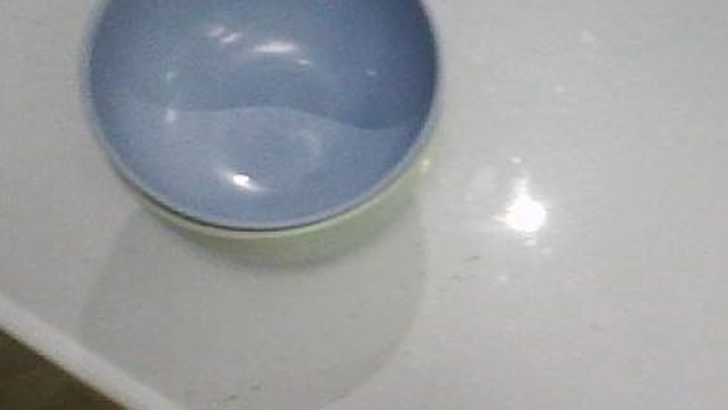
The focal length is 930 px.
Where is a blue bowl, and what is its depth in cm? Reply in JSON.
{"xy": [264, 55], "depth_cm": 42.1}
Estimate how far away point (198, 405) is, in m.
0.37
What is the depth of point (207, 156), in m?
0.41
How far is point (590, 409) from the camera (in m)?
0.37
